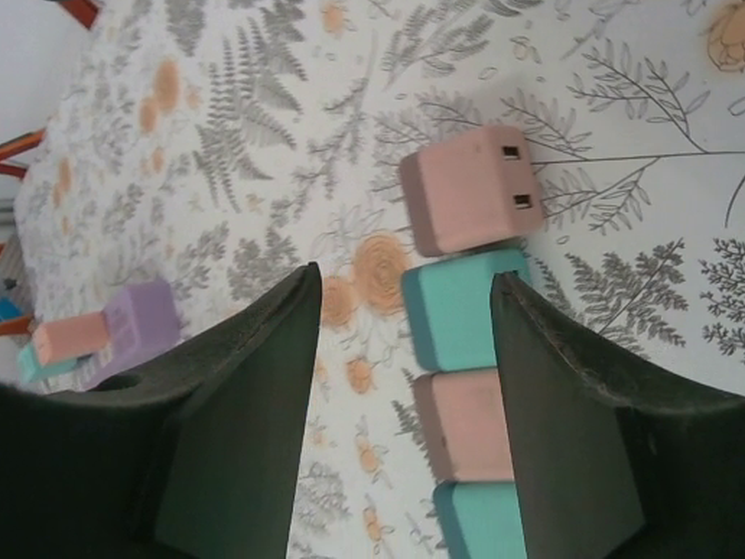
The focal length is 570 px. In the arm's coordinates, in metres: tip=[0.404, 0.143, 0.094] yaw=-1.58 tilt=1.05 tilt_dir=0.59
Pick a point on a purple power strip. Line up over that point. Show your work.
Purple power strip: pixel (142, 321)
Spot straight below the gripper: (564, 252)
Error right in the picture ≈ -0.320 m
Error up in the picture ≈ -0.082 m
Picture right, in the arm's axes = (cos(yaw), sin(yaw)) = (cos(-1.58), sin(-1.58)) = (-0.009, -1.000)
Picture up, in the arm's axes = (-sin(yaw), cos(yaw)) = (1.000, -0.009)
Move = error right × picture right + error up × picture up = -0.320 × (-0.009, -1.000) + (-0.082) × (1.000, -0.009) = (-0.079, 0.321) m
Target = tip + move = (0.404, 0.143) + (-0.079, 0.321) = (0.325, 0.464) m
Distance to move = √((-0.079)² + 0.321²) = 0.331 m
Lined up to begin with (within 0.02 m)? 0.331 ≥ 0.02, so no
